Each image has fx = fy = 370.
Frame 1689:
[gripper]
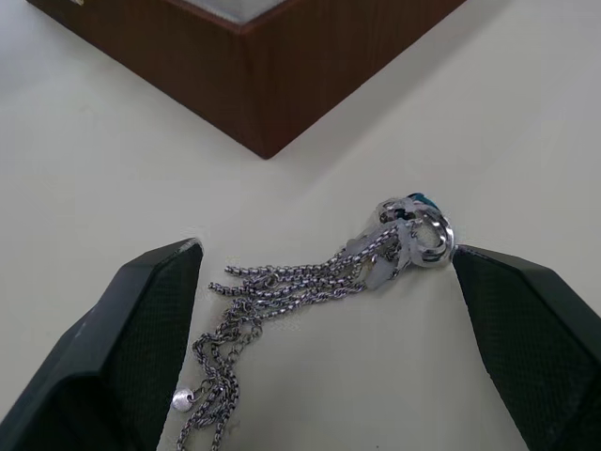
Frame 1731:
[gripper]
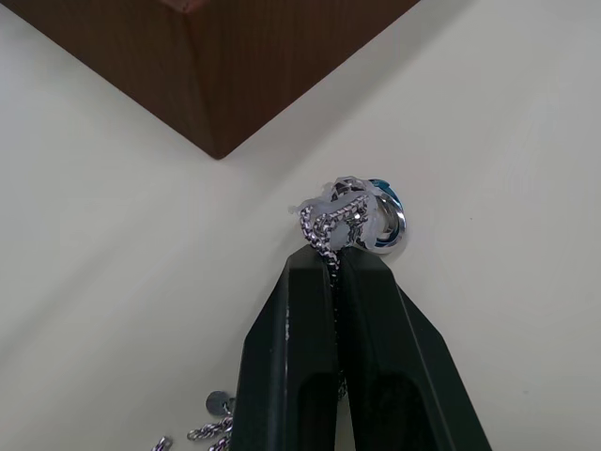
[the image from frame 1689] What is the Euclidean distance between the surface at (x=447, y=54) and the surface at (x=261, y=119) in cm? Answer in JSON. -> {"answer_cm": 10.2}
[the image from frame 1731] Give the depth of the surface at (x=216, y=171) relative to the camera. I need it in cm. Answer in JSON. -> {"answer_cm": 11.8}
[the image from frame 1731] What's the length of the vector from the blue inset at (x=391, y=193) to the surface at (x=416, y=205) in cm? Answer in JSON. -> {"answer_cm": 0.9}
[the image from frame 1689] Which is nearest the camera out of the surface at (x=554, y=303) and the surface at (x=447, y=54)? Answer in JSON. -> {"answer": "surface at (x=554, y=303)"}
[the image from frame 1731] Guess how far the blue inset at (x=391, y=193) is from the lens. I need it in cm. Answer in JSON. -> {"answer_cm": 10.8}
